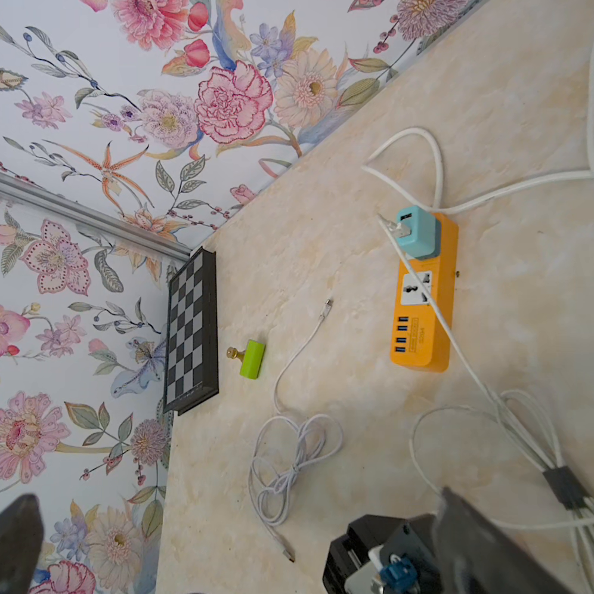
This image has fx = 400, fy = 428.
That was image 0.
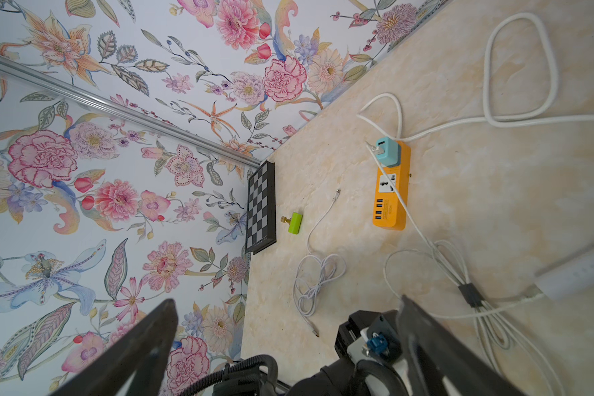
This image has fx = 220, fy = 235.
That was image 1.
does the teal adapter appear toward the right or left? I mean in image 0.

right

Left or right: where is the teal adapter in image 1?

right

